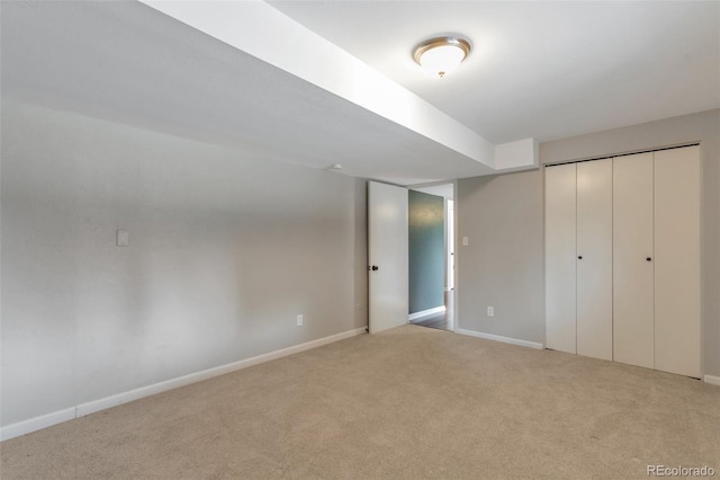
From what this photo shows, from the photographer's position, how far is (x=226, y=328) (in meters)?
3.21

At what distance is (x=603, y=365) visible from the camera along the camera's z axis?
3.34 meters

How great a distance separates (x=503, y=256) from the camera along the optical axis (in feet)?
13.8

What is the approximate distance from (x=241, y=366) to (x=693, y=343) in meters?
4.19

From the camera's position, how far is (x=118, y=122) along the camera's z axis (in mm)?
2535

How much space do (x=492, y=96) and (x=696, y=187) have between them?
2.14 metres

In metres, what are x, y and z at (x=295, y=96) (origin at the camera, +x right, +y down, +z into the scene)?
(-0.38, -0.85, 1.99)

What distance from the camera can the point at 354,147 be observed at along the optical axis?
304 centimetres

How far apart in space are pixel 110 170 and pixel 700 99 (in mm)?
4684

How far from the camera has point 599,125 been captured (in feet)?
10.8

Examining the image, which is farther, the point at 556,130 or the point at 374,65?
the point at 556,130

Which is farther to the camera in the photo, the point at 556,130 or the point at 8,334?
the point at 556,130

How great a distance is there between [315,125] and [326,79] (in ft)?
2.00

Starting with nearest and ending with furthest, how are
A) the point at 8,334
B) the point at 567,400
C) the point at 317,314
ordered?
the point at 8,334, the point at 567,400, the point at 317,314

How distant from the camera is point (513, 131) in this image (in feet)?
11.3

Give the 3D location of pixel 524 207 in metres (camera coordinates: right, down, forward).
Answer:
(1.98, -0.39, 4.04)

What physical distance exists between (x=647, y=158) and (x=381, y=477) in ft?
12.1

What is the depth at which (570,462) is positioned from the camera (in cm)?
186

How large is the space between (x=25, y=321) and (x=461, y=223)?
4371 millimetres

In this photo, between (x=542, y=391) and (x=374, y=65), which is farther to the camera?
(x=542, y=391)

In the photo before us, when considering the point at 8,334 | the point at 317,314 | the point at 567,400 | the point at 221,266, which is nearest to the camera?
the point at 8,334

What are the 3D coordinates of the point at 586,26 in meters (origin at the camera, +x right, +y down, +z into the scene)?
(1.21, -1.14, 1.80)

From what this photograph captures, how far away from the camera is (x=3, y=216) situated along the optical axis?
2.14 m
